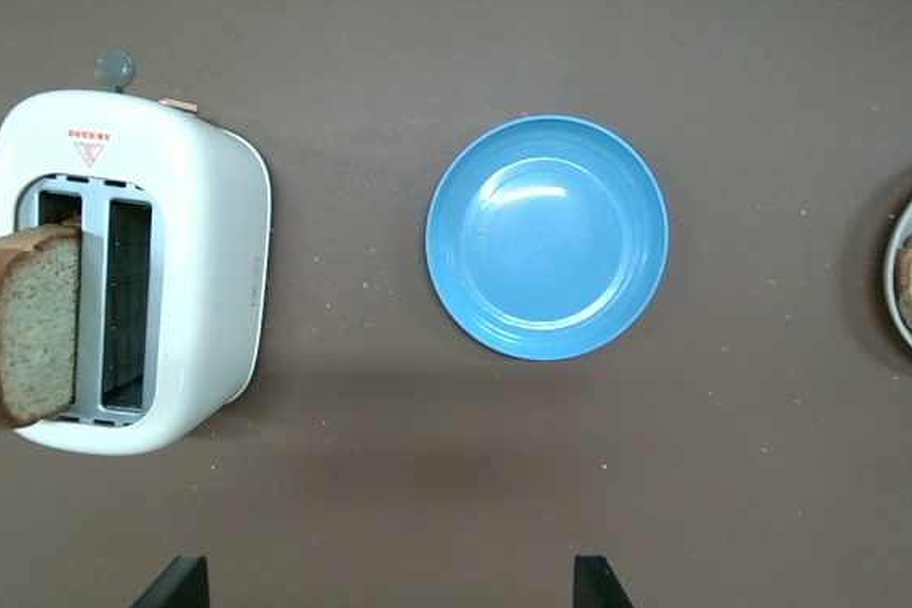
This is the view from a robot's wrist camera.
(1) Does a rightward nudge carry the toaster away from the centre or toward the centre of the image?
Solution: Toward the centre
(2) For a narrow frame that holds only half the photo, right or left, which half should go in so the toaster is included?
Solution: Left
